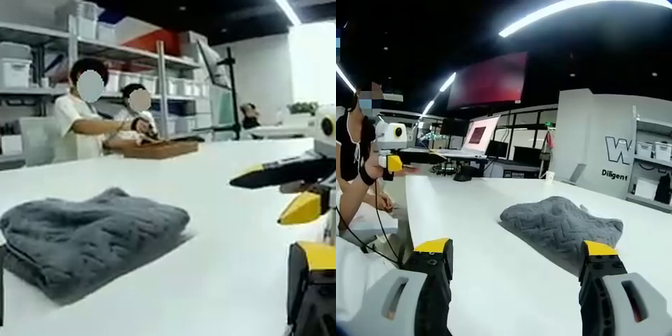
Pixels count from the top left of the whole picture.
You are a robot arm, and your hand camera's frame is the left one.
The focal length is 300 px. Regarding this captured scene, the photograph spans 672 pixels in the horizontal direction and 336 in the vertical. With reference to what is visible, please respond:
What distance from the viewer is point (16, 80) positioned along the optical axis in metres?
2.171

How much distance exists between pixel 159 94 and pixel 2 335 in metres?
3.854

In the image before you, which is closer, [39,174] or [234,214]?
[234,214]

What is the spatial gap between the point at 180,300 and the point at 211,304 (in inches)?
1.25

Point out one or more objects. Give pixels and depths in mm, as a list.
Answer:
- folded towel [91, 235]: 345 mm

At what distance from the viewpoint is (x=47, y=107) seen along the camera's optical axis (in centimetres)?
295.7

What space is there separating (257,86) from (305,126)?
3.090 metres

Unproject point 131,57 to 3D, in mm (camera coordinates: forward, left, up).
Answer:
(3775, 473, 1450)

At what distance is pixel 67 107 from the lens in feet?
5.603

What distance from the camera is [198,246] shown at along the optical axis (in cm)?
42.1

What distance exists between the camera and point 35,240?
13.08 inches

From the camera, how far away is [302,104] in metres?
3.759

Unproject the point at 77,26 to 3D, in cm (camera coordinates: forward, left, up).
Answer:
(268.6, 90.3, 140.4)

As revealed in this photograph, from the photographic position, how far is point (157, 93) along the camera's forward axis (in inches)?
154.69

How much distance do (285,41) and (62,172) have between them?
568.4cm

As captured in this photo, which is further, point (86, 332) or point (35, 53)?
point (35, 53)

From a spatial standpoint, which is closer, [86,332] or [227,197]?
[86,332]

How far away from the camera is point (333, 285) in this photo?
9.6 centimetres
